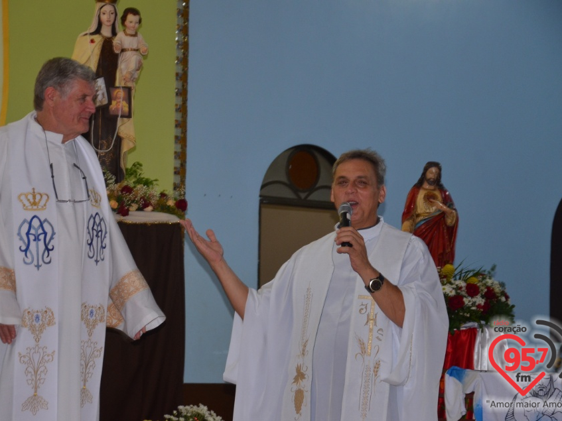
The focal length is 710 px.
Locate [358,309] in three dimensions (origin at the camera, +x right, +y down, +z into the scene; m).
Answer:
(0.42, 0.54, 3.82)

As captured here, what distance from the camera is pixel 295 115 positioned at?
884 cm

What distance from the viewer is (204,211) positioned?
8141mm

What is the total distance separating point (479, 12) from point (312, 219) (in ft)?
13.0

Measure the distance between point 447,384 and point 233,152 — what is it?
3.54 meters

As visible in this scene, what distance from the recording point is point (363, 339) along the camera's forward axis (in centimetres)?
376

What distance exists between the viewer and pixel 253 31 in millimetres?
8604

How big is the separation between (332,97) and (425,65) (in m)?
1.59

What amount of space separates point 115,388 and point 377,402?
12.5 feet

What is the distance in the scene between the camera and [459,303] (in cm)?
715

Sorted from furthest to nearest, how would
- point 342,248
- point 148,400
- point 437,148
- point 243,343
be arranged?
point 437,148, point 148,400, point 243,343, point 342,248

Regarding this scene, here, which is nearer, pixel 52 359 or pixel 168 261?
pixel 52 359

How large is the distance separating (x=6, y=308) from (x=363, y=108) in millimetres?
6709

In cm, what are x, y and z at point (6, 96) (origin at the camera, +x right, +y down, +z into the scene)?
(-282, -117, 720)

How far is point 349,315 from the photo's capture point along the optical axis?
12.8ft

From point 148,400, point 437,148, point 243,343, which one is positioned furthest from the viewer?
point 437,148

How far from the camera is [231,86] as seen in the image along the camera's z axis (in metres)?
8.42

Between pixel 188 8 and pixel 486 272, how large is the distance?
5.24 meters

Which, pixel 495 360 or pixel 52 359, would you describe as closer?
pixel 52 359

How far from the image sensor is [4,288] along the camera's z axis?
3381 millimetres

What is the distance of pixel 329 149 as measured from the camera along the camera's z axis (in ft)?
29.7

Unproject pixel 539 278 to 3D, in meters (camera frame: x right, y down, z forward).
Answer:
(3.68, 0.96, 10.13)
